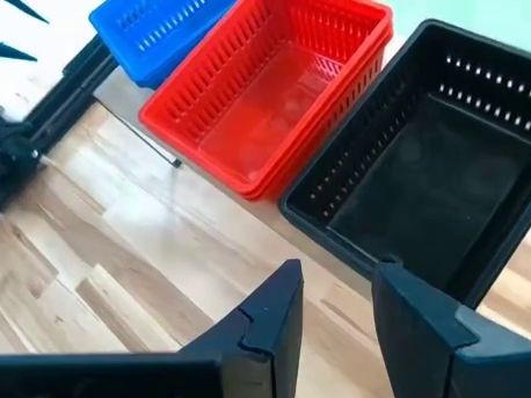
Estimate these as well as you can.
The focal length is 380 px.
[request] Compute the distance along the gripper's forward axis from the finger tips to the black basket near 421,192.
A) 7.7 cm B) 14.6 cm C) 4.0 cm
[reply] B)
[request] Where does the black basket near 421,192 sit laterally compared with the fingertips?
A) left: 6.9 cm B) right: 6.9 cm
[reply] B)
[request] In the wrist camera image, what side-to-side and up-down translation aligns the tool tip with the blue basket near 151,29?
A) left: 17.0 cm, up: 9.6 cm B) left: 17.0 cm, down: 9.6 cm C) right: 17.0 cm, down: 9.6 cm D) right: 17.0 cm, up: 9.6 cm
[reply] A)
[request] Along the approach vector, what's the offset from the TCP to the red basket near 252,102?
A) 13.0 cm B) 23.4 cm
[reply] B)
[request] How far must the jaws travel forward to reach the level of the blue basket near 151,29?
A) 33.3 cm B) 62.3 cm
[reply] A)
[request] Camera view: the red basket near 252,102 left or right of the gripper?
A) right B) left
[reply] B)
[request] How far above or below the gripper's pointing line does the red basket near 252,102 sit in the in-hand camera?
A) up: 3.0 cm B) down: 3.0 cm
[reply] A)
